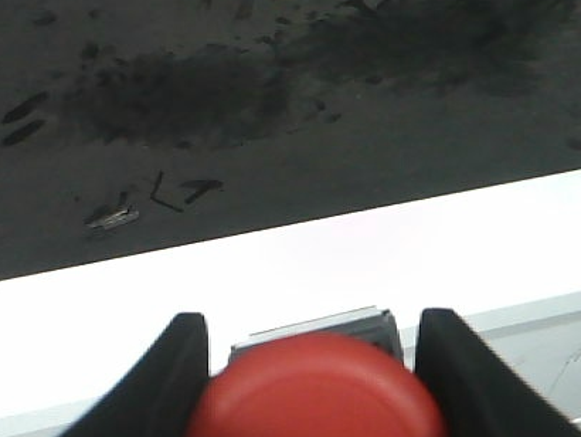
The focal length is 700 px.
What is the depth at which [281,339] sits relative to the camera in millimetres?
103

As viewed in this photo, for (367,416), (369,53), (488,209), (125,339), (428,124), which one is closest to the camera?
(367,416)

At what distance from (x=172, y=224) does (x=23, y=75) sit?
153 millimetres

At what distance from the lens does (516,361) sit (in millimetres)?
368

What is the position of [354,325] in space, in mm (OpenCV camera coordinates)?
(15, 24, 158)

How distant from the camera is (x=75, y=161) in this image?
380 mm

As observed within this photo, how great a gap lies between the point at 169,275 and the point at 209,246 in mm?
22

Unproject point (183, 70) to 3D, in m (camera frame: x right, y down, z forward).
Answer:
(-0.064, -0.090, 0.421)

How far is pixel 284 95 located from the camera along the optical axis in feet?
1.322

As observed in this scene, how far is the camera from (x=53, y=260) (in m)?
0.342

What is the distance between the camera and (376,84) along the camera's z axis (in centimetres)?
40.5

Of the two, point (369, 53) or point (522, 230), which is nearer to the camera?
point (522, 230)

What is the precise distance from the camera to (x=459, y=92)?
39.8cm

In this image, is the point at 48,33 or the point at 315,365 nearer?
the point at 315,365

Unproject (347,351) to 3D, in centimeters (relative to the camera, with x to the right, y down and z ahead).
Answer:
(0.8, 1.9, 9.9)

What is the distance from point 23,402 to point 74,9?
0.278 metres

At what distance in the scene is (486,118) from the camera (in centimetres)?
38.5

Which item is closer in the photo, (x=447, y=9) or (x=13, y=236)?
(x=13, y=236)

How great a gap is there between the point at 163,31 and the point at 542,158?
24.3 cm

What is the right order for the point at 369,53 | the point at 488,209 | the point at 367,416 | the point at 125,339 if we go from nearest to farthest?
the point at 367,416
the point at 125,339
the point at 488,209
the point at 369,53

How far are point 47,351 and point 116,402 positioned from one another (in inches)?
8.68

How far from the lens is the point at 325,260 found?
0.308 metres

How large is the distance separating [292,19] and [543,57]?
158 mm
